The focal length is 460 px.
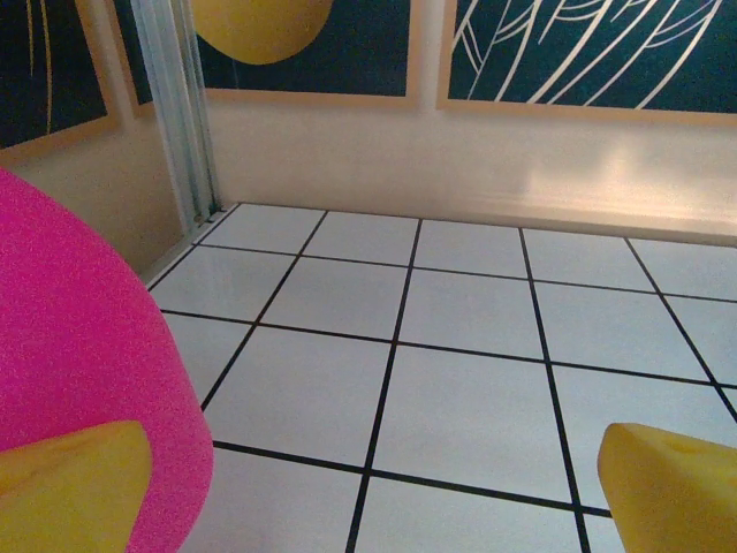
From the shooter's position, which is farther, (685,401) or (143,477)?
(685,401)

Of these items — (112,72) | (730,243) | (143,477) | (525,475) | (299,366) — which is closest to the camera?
(143,477)

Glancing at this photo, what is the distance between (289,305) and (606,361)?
22.3 centimetres

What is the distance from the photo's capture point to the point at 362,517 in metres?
0.206

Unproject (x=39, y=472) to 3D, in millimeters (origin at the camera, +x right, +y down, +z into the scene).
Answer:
(-50, 30, 70)

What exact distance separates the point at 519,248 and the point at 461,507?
272 millimetres

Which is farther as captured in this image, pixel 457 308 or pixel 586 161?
pixel 586 161

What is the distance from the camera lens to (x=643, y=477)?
8.1 centimetres

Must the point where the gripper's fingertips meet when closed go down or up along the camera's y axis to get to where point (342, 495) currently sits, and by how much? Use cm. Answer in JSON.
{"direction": "down", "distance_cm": 6.8}

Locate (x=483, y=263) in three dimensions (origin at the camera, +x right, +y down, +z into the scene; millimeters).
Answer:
(102, -14, 399)

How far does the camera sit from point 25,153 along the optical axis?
1.065 ft

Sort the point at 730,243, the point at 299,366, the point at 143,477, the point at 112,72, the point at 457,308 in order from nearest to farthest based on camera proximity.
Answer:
the point at 143,477
the point at 299,366
the point at 457,308
the point at 112,72
the point at 730,243

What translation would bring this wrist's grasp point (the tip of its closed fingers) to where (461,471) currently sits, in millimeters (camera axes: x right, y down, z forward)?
(46, 62, 132)

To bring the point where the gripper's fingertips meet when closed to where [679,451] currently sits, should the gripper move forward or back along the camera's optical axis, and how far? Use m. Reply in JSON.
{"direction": "back", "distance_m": 0.017}

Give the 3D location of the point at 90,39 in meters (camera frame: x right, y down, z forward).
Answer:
(-0.227, -0.197, 0.371)

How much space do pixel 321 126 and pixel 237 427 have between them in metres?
0.337

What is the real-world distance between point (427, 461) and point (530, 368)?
3.95 inches

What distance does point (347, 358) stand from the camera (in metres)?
0.296

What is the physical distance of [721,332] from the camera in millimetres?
320

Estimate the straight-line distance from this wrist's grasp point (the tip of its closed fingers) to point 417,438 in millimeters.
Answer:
160

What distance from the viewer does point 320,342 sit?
12.16 inches

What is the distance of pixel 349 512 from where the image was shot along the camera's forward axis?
20.8 cm

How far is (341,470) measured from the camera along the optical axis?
0.227m

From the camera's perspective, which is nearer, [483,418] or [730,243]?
[483,418]

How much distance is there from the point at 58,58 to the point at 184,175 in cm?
16.5

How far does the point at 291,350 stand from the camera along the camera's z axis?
30.2 centimetres

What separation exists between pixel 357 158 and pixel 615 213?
0.274m
